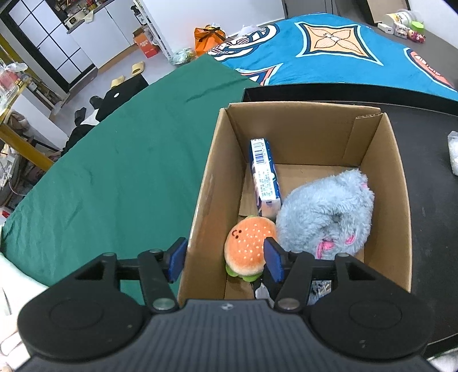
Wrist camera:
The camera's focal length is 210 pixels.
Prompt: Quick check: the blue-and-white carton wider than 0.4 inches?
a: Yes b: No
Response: a

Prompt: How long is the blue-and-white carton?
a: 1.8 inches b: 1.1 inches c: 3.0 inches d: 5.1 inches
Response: c

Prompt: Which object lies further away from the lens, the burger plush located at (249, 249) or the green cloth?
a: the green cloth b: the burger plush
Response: a

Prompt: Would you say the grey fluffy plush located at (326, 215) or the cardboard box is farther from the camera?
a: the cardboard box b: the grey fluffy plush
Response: a

